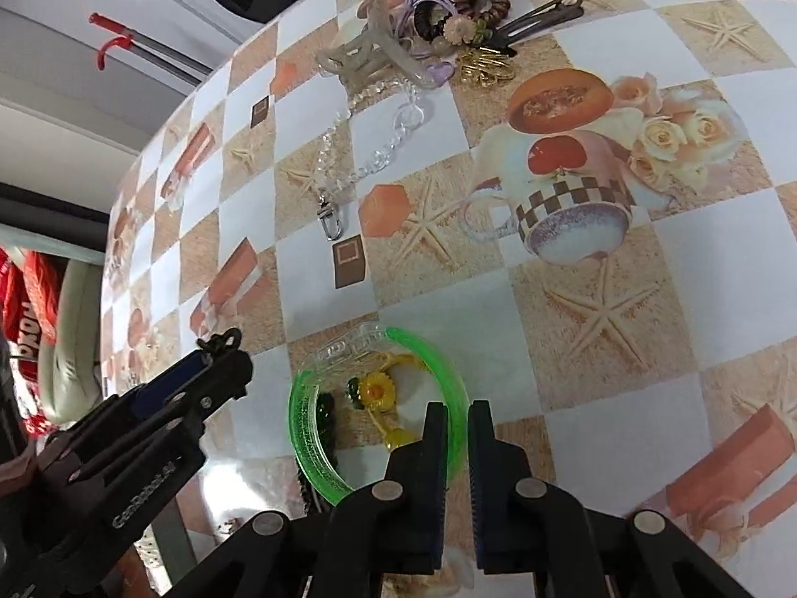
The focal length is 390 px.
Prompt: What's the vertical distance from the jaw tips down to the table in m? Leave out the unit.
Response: 0.035

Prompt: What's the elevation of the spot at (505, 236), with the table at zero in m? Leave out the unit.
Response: 0.000

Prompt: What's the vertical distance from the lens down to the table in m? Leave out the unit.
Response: 0.158

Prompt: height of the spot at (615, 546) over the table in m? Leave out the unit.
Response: 0.088

